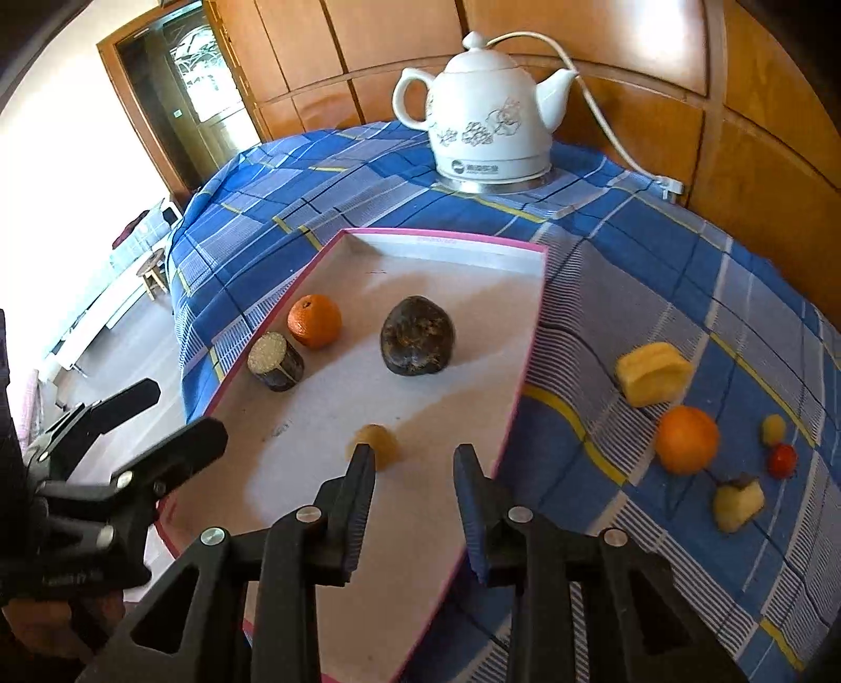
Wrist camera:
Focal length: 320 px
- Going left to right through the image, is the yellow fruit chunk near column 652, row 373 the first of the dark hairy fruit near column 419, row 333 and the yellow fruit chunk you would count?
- no
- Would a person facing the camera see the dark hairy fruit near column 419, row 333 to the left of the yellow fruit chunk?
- no
